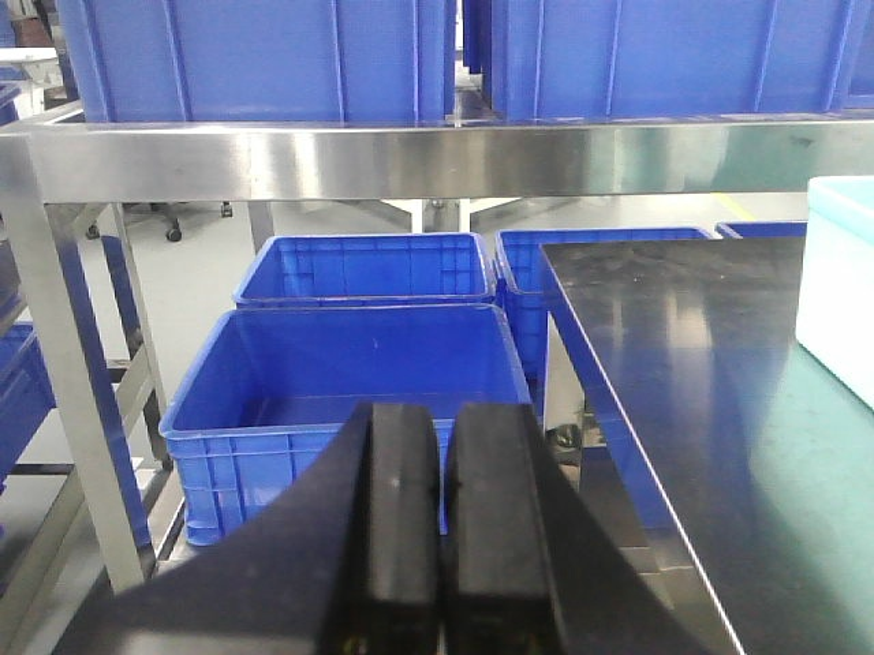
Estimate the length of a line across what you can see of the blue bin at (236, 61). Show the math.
Physical span ≈ 33.3 cm
Endpoints: (73, 61), (452, 61)
Span in pixels = 452 − 73 = 379 px
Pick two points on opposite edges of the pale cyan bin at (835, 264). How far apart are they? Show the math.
Physical span ≈ 11.3 cm
Endpoints: (835, 178), (835, 374)
Span in pixels = 374 − 178 = 196 px
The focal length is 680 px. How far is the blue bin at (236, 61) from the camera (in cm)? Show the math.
Depth = focal length × physical span / span in pixels = 680 × 33.3 / 379 = 59.7 cm
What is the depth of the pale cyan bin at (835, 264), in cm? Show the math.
Depth = focal length × physical span / span in pixels = 680 × 11.3 / 196 = 39.2 cm
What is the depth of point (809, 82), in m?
0.601
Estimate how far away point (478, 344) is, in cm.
104.7
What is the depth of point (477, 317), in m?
1.030
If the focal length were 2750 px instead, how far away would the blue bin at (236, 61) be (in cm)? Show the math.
Depth = focal length × physical span / span in pixels = 2750 × 33.3 / 379 = 241.6 cm
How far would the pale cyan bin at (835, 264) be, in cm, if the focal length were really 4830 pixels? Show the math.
Depth = focal length × physical span / span in pixels = 4830 × 11.3 / 196 = 278.5 cm
